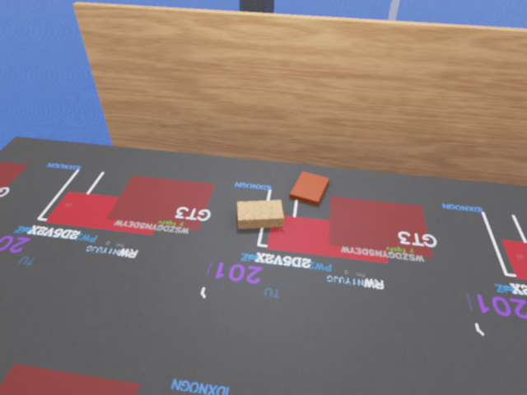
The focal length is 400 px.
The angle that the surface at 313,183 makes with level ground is 0 deg.
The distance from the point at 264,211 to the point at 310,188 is 108 mm.
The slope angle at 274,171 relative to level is 0 deg.
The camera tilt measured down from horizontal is 41 deg.
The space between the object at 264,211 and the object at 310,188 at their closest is 31 mm.
